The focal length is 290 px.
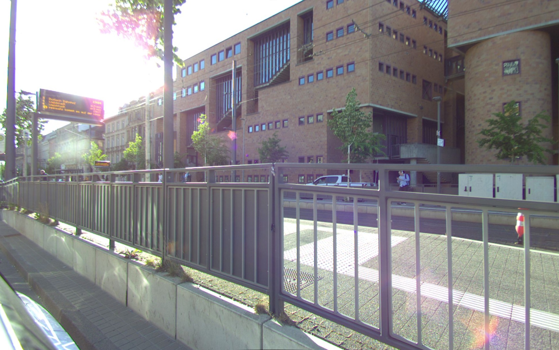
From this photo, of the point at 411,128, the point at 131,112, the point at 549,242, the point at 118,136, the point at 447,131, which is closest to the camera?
the point at 549,242

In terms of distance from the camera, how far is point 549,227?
322 inches

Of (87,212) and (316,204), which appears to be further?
(316,204)

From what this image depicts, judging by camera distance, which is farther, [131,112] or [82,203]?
[131,112]

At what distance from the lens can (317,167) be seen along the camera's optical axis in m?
31.2

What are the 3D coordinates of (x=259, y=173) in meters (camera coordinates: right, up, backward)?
(-1.98, 0.10, -36.87)

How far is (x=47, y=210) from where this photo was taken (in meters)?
5.98

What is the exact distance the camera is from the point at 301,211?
1320 centimetres

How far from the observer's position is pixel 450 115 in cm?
3750

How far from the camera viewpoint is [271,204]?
49.5ft

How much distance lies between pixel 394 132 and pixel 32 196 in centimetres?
3194

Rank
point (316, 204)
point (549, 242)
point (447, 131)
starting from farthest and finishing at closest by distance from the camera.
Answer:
point (447, 131) → point (316, 204) → point (549, 242)

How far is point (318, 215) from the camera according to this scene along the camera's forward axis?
11489 mm

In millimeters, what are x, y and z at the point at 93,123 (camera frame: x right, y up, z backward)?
(-5688, 1528, -9088)

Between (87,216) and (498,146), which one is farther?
(498,146)

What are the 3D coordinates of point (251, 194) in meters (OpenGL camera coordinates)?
(-1.60, -1.39, -20.13)

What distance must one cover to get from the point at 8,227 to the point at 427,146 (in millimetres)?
32113

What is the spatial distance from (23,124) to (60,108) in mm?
9522

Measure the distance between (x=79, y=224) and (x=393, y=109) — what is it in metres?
30.3

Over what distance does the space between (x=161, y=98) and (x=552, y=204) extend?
13195 mm

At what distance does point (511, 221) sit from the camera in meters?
8.75

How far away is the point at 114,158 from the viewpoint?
226 feet

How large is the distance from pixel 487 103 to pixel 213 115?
34397 mm
